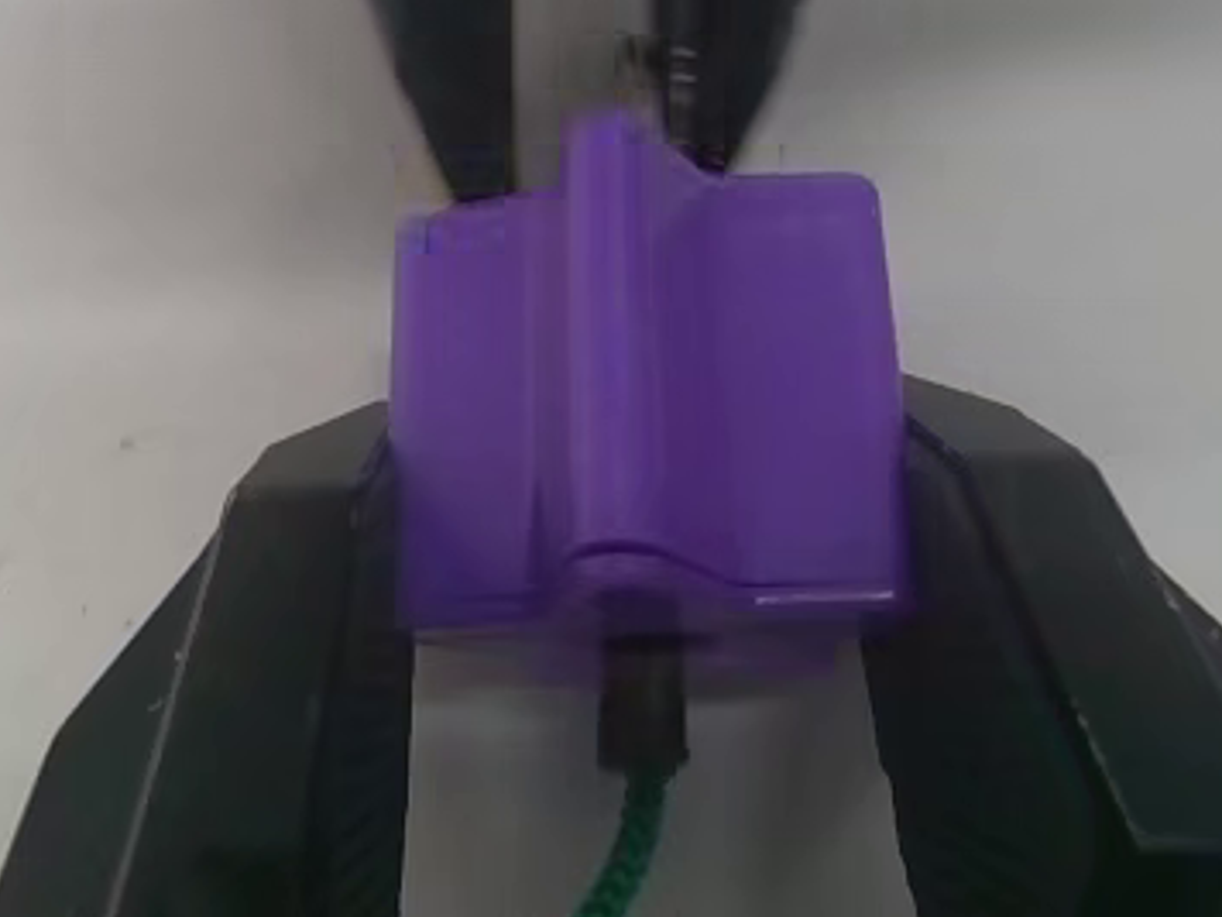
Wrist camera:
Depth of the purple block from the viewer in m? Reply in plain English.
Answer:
Estimated at 0.077m.
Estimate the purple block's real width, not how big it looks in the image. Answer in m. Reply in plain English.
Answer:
Something like 0.031m.
